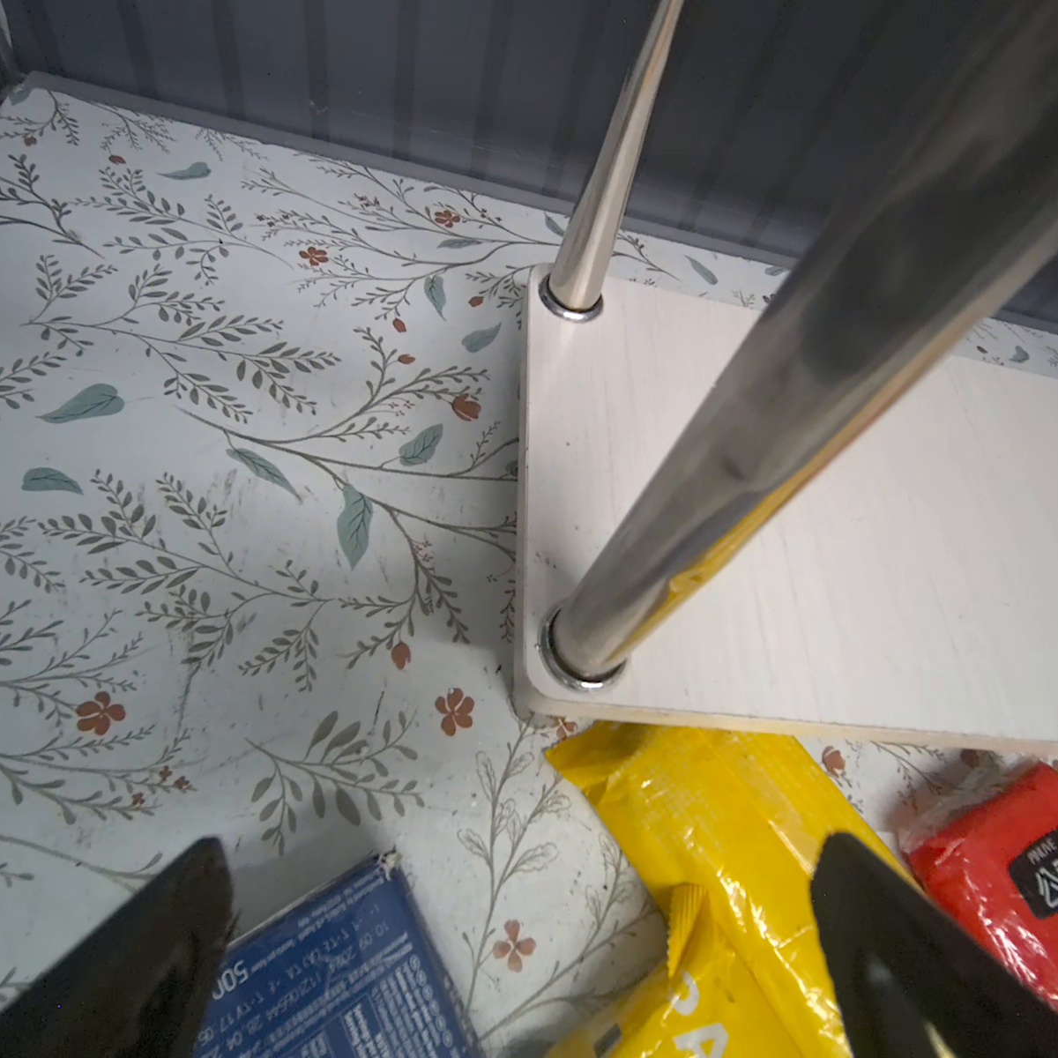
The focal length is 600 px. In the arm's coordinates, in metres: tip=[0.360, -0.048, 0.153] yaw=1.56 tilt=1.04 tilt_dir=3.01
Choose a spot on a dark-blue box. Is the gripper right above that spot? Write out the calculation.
Dark-blue box: pixel (336, 982)
Going straight down, the gripper lands at: (433, 906)
Error right in the picture ≈ -0.029 m
Error up in the picture ≈ -0.018 m
Picture right, in the arm's axes = (cos(yaw), sin(yaw)) = (cos(1.56), sin(1.56)) = (0.011, 1.000)
Picture up, in the arm's axes = (-sin(yaw), cos(yaw)) = (-1.000, 0.011)
Move = error right × picture right + error up × picture up = -0.029 × (0.011, 1.000) + (-0.018) × (-1.000, 0.011) = (0.018, -0.029) m
Goal = tip + move = (0.360, -0.048) + (0.018, -0.029) = (0.378, -0.077) m
Distance to move = √(0.018² + (-0.029)²) = 0.034 m
Lined up (within 0.02 m)? 0.034 ≥ 0.02, so no
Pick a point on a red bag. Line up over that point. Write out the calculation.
Red bag: pixel (1017, 868)
Going straight down, the gripper lands at: (433, 906)
Error right in the picture ≈ 0.231 m
Error up in the picture ≈ 0.010 m
Picture right, in the arm's axes = (cos(yaw), sin(yaw)) = (cos(1.56), sin(1.56)) = (0.011, 1.000)
Picture up, in the arm's axes = (-sin(yaw), cos(yaw)) = (-1.000, 0.011)
Move = error right × picture right + error up × picture up = 0.231 × (0.011, 1.000) + 0.010 × (-1.000, 0.011) = (-0.007, 0.231) m
Goal = tip + move = (0.360, -0.048) + (-0.007, 0.231) = (0.353, 0.183) m
Distance to move = √((-0.007)² + 0.231²) = 0.231 m
Lined up to begin with (within 0.02 m)? 0.231 ≥ 0.02, so no
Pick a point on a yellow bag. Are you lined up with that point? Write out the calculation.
Yellow bag: pixel (718, 806)
Going straight down, the gripper lands at: (433, 906)
Error right in the picture ≈ 0.101 m
Error up in the picture ≈ 0.029 m
Picture right, in the arm's axes = (cos(yaw), sin(yaw)) = (cos(1.56), sin(1.56)) = (0.011, 1.000)
Picture up, in the arm's axes = (-sin(yaw), cos(yaw)) = (-1.000, 0.011)
Move = error right × picture right + error up × picture up = 0.101 × (0.011, 1.000) + 0.029 × (-1.000, 0.011) = (-0.028, 0.101) m
Goal = tip + move = (0.360, -0.048) + (-0.028, 0.101) = (0.332, 0.053) m
Distance to move = √((-0.028)² + 0.101²) = 0.105 m
Lined up (within 0.02 m)? 0.105 ≥ 0.02, so no
